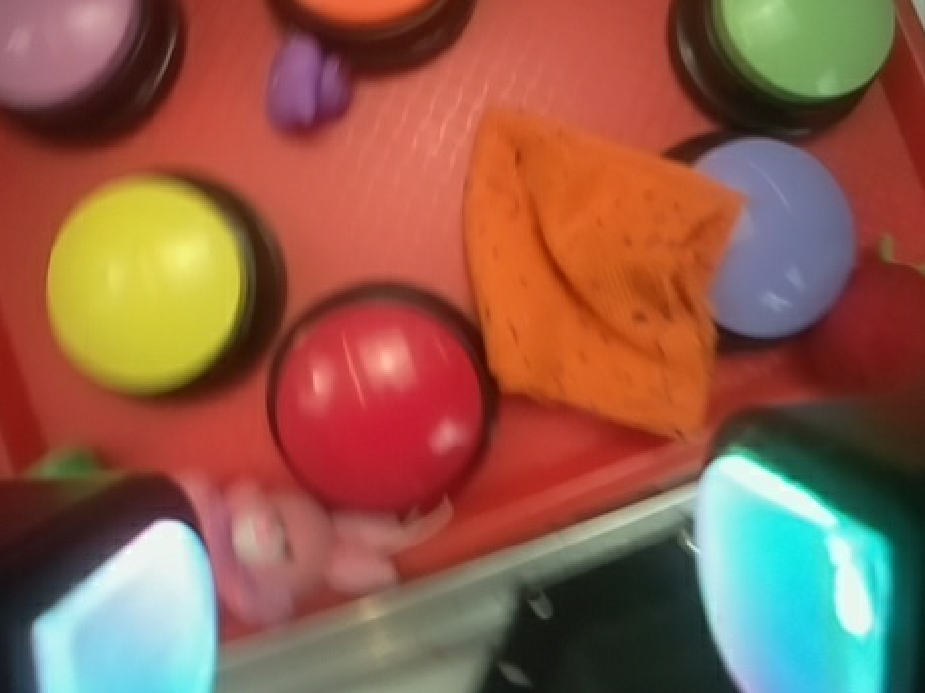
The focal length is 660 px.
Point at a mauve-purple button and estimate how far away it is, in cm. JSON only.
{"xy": [48, 10], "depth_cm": 22.8}
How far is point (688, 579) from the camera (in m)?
0.237
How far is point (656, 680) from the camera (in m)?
0.230
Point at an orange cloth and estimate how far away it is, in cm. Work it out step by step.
Pixel: (595, 238)
Endpoints: (566, 403), (616, 144)
Size in the image = √((616 - 566)² + (403 - 144)²) = 264 px
True size ≈ 9.4 cm
Depth = focal length × true size / size in the image = 660 × 9.4 / 264 = 23.5 cm
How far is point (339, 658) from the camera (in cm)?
24.4
